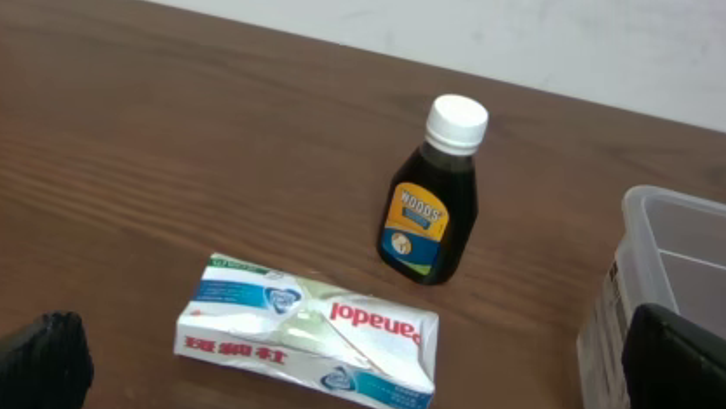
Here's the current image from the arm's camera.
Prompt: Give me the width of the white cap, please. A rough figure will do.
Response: Roughly 1 inch

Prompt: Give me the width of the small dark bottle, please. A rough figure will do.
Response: Roughly 2 inches

